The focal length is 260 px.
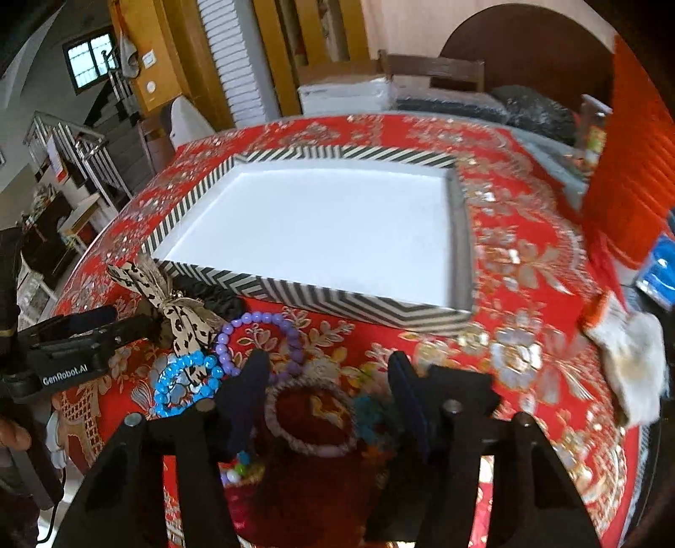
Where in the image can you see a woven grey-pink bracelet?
(312,417)

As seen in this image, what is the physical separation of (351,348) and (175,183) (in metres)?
0.505

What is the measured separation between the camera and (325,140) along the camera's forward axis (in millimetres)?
424

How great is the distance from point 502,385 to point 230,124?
1.428 meters

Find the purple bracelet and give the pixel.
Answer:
[257, 332]

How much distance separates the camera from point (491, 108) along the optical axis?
0.450m

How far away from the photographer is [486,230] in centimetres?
22.6

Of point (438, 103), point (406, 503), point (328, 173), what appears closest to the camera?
point (406, 503)

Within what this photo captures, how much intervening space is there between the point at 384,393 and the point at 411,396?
7.5cm

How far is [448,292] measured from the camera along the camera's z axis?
0.618ft

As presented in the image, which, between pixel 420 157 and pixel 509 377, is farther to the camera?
pixel 420 157

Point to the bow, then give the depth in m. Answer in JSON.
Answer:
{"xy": [168, 312], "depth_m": 0.188}

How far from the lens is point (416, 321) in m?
0.161

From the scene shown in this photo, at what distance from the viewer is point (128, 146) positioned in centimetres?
210.9

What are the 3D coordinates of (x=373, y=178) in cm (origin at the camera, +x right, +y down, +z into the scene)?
(6.0, -13.9, 30.2)

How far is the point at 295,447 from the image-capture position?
0.119m

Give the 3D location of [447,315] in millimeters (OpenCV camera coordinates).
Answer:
(74, 16, 145)

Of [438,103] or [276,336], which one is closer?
[276,336]

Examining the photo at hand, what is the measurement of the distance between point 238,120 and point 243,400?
1.379 m

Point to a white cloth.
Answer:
[628,358]

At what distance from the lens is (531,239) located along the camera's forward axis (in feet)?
0.687
